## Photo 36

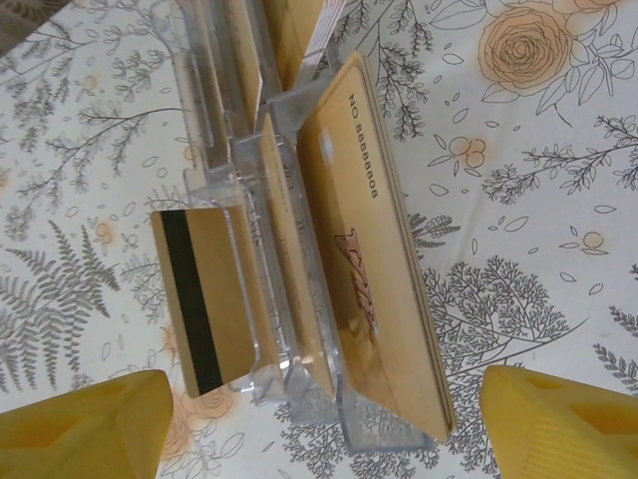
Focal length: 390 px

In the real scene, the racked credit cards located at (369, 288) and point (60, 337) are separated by 246 mm, point to point.
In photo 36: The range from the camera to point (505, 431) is 83 mm.
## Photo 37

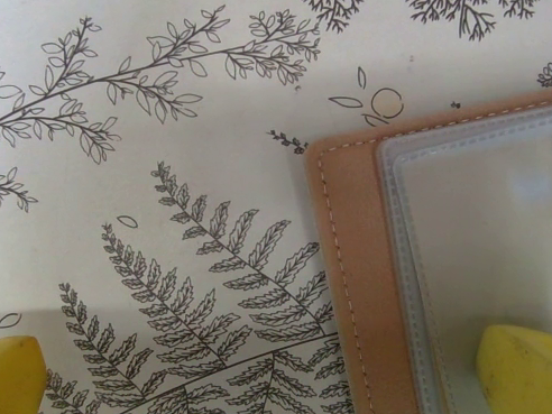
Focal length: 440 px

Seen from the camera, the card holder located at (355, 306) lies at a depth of 102 mm.
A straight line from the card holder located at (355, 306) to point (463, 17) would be 73 mm long.
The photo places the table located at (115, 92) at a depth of 103 mm.
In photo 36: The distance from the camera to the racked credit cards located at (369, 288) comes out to 100 mm.
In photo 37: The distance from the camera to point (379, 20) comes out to 103 mm.
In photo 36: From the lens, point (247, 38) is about 120 mm away.
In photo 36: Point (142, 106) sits 235 mm from the camera.
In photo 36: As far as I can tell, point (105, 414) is 69 mm from the camera.
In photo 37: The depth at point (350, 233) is 99 mm.
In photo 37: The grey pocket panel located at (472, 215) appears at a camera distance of 97 mm.
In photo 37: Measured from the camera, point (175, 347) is 106 mm away.
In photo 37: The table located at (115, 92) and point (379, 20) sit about 66 mm from each other.
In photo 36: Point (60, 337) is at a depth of 254 mm.
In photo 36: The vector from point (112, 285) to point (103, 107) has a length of 112 mm.
